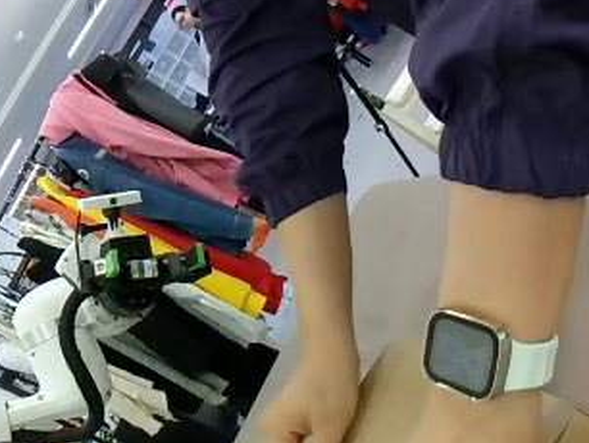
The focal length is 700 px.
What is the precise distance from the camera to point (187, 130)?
2.186m

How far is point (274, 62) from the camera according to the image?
0.626m

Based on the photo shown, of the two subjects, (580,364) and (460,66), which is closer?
(460,66)

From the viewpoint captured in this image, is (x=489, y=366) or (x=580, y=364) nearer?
(x=489, y=366)

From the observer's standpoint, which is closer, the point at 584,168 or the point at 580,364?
the point at 584,168

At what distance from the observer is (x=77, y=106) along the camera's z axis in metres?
2.053

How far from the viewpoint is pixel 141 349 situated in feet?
6.514

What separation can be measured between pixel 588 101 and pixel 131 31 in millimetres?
6605

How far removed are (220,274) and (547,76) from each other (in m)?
1.720

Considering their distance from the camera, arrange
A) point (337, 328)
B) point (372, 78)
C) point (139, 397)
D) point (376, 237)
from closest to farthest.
point (337, 328) < point (376, 237) < point (139, 397) < point (372, 78)

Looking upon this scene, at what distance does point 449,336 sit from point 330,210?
0.317 m

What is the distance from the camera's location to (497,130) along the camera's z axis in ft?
0.979

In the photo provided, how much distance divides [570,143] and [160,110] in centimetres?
196.8

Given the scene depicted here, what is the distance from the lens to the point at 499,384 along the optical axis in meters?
0.294

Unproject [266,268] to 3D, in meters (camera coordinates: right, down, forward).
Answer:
(-0.083, 0.141, 2.097)

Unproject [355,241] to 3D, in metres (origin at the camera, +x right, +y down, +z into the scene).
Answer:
(0.090, 0.029, 1.026)

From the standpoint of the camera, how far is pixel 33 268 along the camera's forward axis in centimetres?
197.2

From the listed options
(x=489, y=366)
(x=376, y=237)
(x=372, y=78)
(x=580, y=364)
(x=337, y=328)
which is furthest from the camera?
(x=372, y=78)

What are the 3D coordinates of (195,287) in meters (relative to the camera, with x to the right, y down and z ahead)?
(-0.277, 0.184, 1.935)

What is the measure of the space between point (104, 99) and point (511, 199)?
195.2 cm

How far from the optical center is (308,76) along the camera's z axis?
24.95 inches

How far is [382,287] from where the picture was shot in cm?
86.1

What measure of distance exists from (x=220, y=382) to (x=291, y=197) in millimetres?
1544
